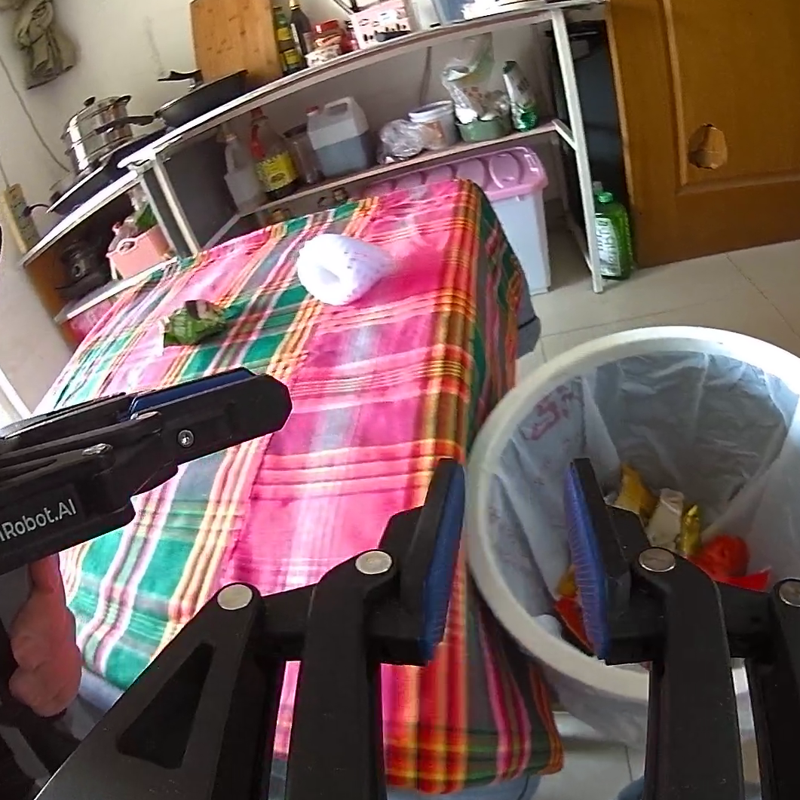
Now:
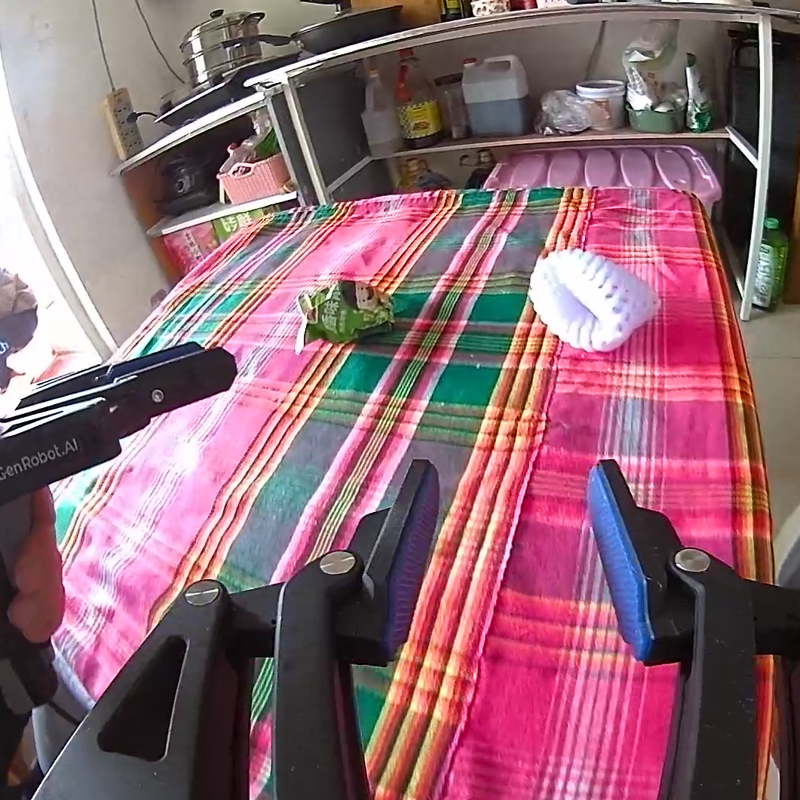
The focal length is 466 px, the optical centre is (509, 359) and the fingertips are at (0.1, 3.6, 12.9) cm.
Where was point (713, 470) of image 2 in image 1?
[414, 356]
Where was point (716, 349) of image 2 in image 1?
[438, 280]
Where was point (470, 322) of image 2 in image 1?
[274, 309]
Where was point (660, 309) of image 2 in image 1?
[403, 266]
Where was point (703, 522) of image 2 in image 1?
[401, 390]
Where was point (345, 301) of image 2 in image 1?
[190, 314]
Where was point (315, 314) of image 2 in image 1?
[169, 327]
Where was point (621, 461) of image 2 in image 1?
[350, 366]
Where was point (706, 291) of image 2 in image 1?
[444, 245]
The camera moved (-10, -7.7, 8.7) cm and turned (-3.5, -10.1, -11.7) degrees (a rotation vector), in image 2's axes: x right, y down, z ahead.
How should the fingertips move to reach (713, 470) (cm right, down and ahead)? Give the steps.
Match in image 1: (414, 356)
Lens distortion: too large to triangulate
Estimated depth ≈ 19.7 cm
Right of the camera ≈ 9.5 cm
Down from the camera ≈ 5.1 cm
From the fingertips = (right, down, depth) - fingertips = (9.5, 5.1, 19.7) - (0.1, 3.6, 12.9) = (9.4, 1.5, 6.8) cm
Between the fingers? no
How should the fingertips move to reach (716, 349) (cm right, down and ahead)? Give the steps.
Match in image 1: (438, 280)
Lens distortion: too large to triangulate
Estimated depth ≈ 25.5 cm
Right of the camera ≈ 12.2 cm
Down from the camera ≈ -0.6 cm
From the fingertips = (right, down, depth) - fingertips = (12.2, -0.6, 25.5) - (0.1, 3.6, 12.9) = (12.1, -4.2, 12.6) cm
Between the fingers? no
